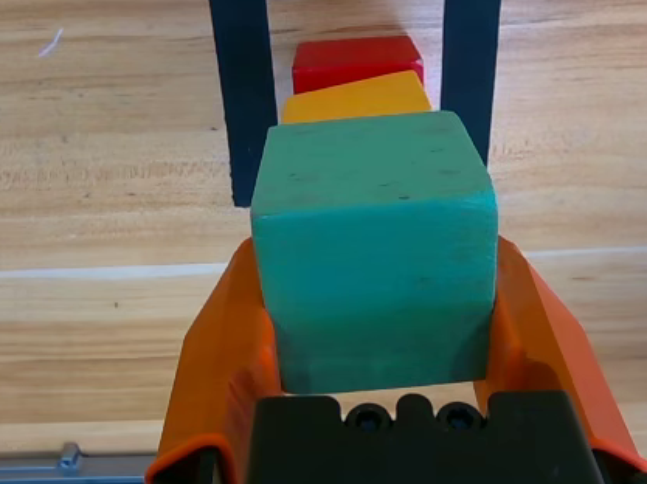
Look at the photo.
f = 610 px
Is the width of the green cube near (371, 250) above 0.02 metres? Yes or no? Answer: yes
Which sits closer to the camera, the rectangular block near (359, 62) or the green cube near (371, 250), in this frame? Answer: the green cube
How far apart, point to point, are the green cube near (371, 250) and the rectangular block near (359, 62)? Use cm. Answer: 10.0 centimetres
